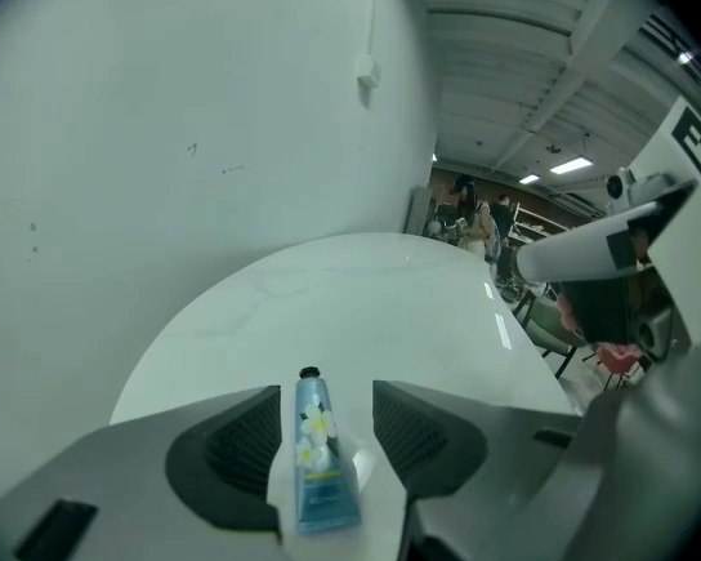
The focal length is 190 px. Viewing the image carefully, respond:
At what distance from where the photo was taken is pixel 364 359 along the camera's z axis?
195mm

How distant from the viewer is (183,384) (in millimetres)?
121

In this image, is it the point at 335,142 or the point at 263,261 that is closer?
the point at 263,261

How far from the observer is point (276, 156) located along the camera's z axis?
35.3 centimetres

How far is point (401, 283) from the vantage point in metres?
0.39

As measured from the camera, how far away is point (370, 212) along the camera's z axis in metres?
0.89

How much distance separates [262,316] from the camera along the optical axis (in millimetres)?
226

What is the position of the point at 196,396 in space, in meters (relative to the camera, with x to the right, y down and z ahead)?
(-0.127, 0.098, 0.117)

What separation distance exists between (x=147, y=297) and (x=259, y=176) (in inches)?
11.79

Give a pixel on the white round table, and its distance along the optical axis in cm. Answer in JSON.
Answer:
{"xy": [342, 285], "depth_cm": 33.7}

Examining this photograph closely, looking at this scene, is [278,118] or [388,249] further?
[388,249]

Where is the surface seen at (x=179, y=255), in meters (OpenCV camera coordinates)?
(-0.274, -0.043, 0.245)

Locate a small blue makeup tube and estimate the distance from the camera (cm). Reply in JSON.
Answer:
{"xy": [322, 459], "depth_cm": 9.2}

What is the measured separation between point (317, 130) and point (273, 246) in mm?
320

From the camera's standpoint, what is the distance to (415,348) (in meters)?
0.22

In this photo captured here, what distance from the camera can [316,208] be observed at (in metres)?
0.53

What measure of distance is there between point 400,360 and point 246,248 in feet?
1.16

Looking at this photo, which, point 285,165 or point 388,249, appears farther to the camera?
point 388,249

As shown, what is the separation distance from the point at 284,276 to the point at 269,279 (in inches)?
1.04
